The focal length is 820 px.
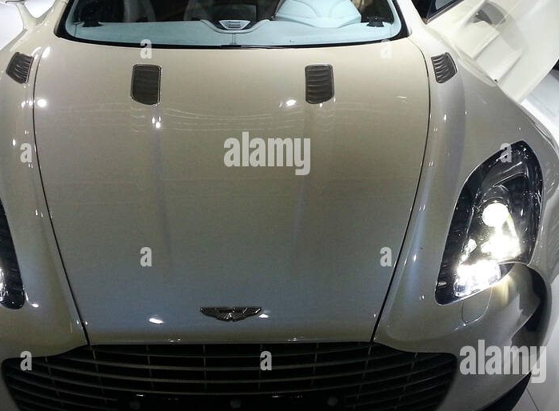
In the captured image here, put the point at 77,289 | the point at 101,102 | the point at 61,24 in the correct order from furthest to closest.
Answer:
the point at 61,24
the point at 101,102
the point at 77,289

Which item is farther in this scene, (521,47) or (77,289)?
(521,47)

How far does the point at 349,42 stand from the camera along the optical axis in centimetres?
236

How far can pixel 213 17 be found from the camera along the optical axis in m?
2.64

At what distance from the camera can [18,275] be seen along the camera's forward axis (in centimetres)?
163

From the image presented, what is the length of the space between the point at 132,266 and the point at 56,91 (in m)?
0.65

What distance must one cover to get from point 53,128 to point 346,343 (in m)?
0.86

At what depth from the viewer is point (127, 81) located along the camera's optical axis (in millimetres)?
2073

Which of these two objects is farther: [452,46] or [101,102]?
[452,46]

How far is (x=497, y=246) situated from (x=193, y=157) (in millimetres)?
687

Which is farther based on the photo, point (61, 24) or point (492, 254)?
point (61, 24)

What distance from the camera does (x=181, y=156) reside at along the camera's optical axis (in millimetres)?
1824

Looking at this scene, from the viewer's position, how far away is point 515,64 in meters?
3.05

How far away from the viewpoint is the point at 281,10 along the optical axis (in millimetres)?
2533

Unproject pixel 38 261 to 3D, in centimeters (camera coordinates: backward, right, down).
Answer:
(-162, -48, 11)

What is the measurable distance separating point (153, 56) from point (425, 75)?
73cm

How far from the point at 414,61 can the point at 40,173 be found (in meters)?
1.05

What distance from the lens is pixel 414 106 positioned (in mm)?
2011

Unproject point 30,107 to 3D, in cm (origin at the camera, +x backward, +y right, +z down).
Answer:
(-198, -60, -24)

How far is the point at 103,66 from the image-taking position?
216cm

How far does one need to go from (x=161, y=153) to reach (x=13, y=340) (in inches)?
20.4

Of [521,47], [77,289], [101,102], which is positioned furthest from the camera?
[521,47]

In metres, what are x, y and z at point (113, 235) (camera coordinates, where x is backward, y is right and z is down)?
(-1.66, -0.34, 0.06)
